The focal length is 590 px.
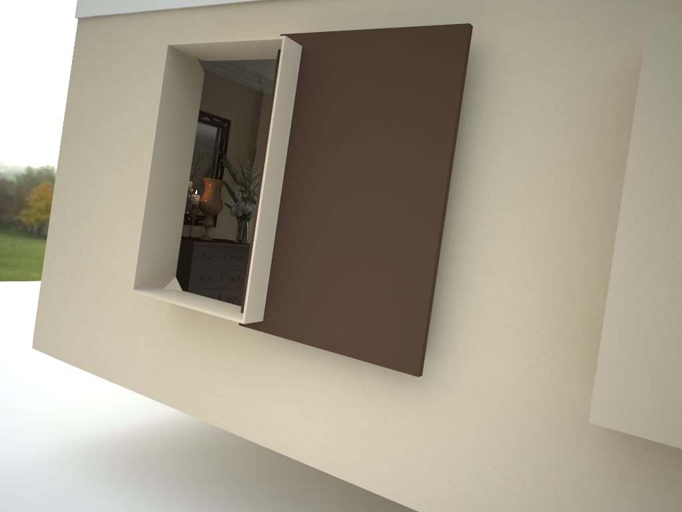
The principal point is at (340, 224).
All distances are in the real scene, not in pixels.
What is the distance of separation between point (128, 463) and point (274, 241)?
7.73 ft

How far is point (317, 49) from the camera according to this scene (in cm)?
283

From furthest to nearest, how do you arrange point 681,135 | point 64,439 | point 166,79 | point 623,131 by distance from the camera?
point 64,439
point 166,79
point 623,131
point 681,135

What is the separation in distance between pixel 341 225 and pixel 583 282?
3.42 feet

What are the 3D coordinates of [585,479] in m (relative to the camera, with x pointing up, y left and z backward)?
(-0.95, -0.91, -2.20)

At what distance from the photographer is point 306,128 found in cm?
283

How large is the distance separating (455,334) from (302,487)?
2307mm

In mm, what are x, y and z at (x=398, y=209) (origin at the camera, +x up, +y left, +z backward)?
(66, -248, -2540)

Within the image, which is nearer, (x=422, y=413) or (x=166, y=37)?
(x=422, y=413)

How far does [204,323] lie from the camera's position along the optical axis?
327cm

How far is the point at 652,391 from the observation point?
186cm

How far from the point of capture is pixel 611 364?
193 cm

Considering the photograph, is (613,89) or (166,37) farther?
(166,37)

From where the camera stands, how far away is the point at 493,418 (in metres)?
2.39

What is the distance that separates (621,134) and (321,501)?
3.09 metres

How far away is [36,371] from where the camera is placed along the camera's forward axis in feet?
19.1

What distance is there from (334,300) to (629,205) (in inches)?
51.0

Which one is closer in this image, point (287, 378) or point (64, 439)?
point (287, 378)

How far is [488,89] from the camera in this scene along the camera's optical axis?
8.20ft

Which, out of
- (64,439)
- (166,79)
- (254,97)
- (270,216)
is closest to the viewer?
(270,216)

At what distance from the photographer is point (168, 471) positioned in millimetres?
4114

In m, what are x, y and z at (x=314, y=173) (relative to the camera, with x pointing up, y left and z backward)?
(0.24, 0.13, -2.79)

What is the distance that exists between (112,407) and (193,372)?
2368mm
